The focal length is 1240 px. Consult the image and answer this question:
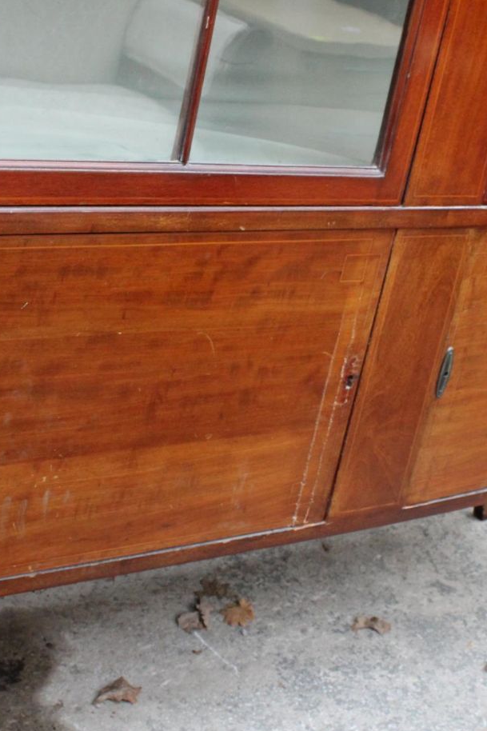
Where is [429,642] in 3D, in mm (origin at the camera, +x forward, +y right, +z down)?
(2760, 416, 618)

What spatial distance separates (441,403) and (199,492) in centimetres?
52

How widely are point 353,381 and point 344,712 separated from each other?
76 cm

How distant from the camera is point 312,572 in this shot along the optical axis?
9.66 feet

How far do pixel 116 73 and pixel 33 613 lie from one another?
1.29 metres

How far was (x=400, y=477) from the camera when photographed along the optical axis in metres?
2.29

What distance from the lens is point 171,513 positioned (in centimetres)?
201

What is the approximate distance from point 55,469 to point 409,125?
0.77 metres

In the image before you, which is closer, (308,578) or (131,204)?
(131,204)

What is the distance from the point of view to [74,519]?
1910mm

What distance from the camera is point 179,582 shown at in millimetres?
2795

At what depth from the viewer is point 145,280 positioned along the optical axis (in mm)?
1778

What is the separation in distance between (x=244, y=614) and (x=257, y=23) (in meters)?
1.39

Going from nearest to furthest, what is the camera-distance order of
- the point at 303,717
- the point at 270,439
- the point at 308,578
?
the point at 270,439, the point at 303,717, the point at 308,578

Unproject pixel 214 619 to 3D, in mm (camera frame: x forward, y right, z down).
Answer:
(2679, -62, 549)

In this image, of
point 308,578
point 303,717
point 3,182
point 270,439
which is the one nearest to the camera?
point 3,182

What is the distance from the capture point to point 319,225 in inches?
75.2

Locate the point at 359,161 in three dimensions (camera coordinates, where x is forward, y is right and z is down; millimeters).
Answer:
(1953, 183, -323)

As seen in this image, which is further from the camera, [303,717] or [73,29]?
[303,717]

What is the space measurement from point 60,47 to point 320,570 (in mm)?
1645

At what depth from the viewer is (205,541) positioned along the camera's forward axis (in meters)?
2.09

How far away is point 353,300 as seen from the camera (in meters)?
2.03

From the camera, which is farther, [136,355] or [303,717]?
[303,717]
